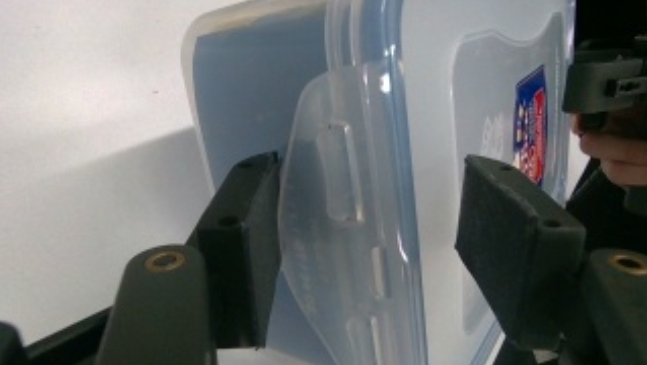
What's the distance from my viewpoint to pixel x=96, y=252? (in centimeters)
12.9 cm
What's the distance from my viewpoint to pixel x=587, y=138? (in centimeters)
27.7 cm
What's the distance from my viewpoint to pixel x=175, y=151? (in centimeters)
16.0 cm
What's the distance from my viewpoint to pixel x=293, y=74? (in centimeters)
10.0 cm
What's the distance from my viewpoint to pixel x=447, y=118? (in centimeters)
13.5 cm
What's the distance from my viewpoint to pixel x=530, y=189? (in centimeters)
8.6 cm
